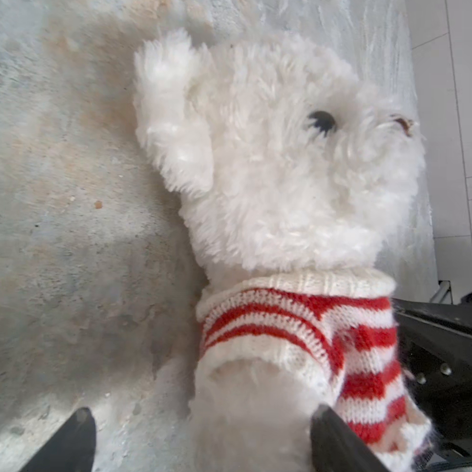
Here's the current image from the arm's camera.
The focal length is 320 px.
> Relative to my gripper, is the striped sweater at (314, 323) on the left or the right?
right
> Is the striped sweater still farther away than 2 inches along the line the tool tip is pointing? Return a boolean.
false
